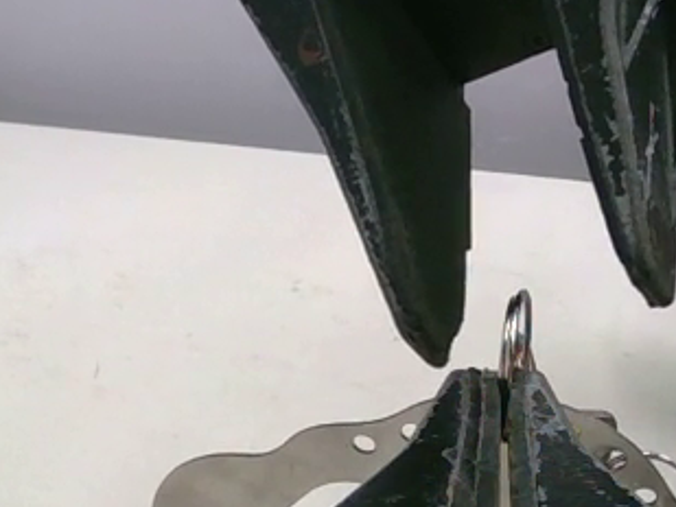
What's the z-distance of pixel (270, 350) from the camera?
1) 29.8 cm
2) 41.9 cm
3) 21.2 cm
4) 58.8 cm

4

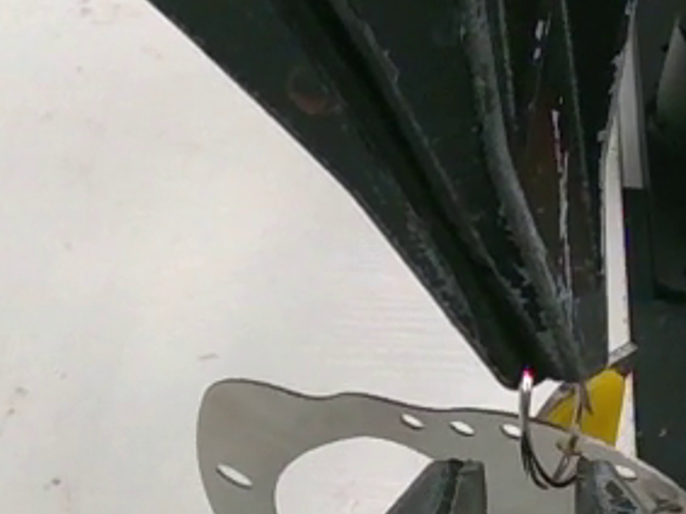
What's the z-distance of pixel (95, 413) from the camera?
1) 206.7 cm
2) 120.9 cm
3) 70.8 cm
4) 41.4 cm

4

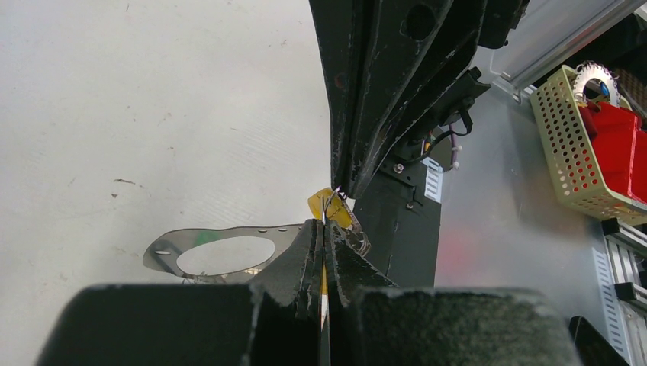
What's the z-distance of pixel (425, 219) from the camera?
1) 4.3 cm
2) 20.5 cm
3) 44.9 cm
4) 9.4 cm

3

